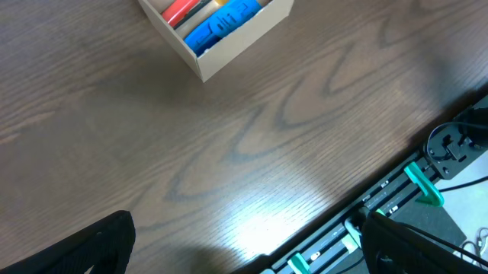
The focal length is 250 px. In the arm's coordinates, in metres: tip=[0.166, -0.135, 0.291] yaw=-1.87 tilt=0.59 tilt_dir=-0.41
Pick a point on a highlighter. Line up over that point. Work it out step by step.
Highlighter: at (212, 29)
Where the gripper would land: (231, 182)
Error right in the picture ≈ -0.035 m
Error up in the picture ≈ 0.238 m
Picture right, in the arm's axes = (cos(yaw), sin(yaw)) = (cos(-1.87), sin(-1.87)) = (-0.295, -0.956)
Picture up, in the arm's axes = (-sin(yaw), cos(yaw)) = (0.956, -0.295)
Move = error right · picture right + error up · picture up = -0.035 · (-0.295, -0.956) + 0.238 · (0.956, -0.295) = (0.238, -0.037) m
Target = tip + move = (0.166, -0.135) + (0.238, -0.037) = (0.404, -0.172) m
Distance to move = √(0.238² + (-0.037)²) = 0.241 m
Lined up already (within 0.02 m)? 0.241 ≥ 0.02, so no
